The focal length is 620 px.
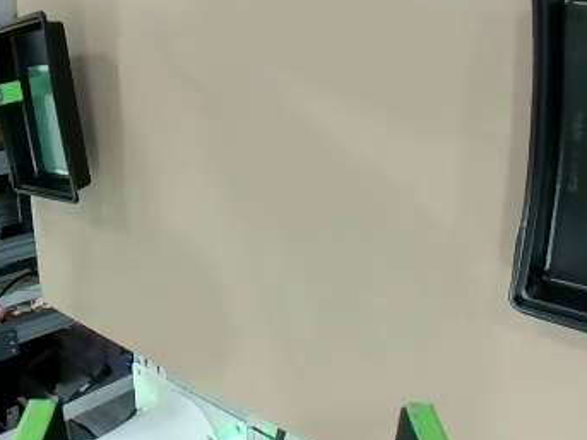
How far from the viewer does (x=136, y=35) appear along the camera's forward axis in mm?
539

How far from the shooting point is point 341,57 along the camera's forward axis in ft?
1.35

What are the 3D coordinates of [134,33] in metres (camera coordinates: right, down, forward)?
(-0.146, -0.176, 0.542)

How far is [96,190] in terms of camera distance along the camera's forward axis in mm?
631

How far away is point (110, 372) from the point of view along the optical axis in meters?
2.32

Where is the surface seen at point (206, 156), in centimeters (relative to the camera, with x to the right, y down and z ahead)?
(-7.4, -5.4, 51.6)

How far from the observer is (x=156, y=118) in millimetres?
546

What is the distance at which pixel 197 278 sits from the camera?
1.823 feet

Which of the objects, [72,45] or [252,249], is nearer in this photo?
[252,249]

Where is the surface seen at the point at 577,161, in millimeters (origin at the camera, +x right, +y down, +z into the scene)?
(164, -34, 326)

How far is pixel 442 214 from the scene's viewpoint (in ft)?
1.28

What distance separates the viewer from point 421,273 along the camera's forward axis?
16.05 inches

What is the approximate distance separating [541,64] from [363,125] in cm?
14.2

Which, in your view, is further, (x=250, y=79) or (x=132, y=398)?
(x=132, y=398)

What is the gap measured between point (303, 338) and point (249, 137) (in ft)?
0.54

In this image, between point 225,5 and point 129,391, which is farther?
point 129,391

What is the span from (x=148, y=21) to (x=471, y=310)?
0.37 m

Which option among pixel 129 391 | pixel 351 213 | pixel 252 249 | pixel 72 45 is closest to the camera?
pixel 351 213

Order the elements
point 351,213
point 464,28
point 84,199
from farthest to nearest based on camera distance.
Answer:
1. point 84,199
2. point 351,213
3. point 464,28

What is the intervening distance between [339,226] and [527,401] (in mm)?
181

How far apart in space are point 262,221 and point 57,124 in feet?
0.80

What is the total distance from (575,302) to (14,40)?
0.59m

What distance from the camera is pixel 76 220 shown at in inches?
26.52
